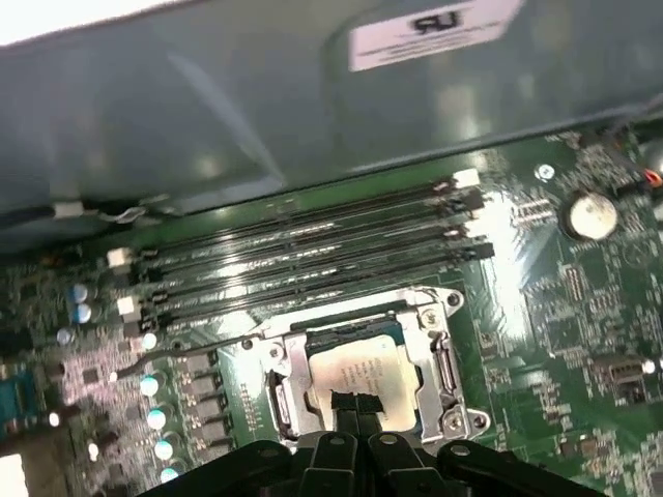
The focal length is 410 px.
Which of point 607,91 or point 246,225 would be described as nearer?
point 607,91

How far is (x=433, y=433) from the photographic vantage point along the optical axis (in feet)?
0.581

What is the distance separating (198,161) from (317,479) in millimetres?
94

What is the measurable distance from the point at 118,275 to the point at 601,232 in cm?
20.7

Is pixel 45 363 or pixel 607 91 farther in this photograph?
pixel 45 363

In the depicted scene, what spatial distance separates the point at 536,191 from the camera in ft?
0.601

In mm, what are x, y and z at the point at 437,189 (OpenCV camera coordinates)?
(47, -28, 180)

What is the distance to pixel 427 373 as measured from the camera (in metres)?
0.178

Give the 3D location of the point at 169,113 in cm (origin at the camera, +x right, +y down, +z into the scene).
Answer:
(-3.4, -3.0, 8.7)

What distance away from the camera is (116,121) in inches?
3.39

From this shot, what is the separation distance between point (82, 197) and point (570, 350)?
20.7 centimetres

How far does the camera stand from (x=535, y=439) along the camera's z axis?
18.3 cm

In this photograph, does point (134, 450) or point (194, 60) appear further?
point (134, 450)

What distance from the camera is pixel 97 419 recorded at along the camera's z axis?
0.187 m

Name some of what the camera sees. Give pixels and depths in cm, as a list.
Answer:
- metal-framed socket (435, 353): 17.9 cm
- cpu (358, 369): 17.7 cm
- white sticker (435, 31): 7.4 cm
- motherboard (579, 392): 18.3 cm

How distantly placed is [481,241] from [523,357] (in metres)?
0.057

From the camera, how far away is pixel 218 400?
0.594 ft

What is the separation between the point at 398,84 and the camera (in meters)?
0.095
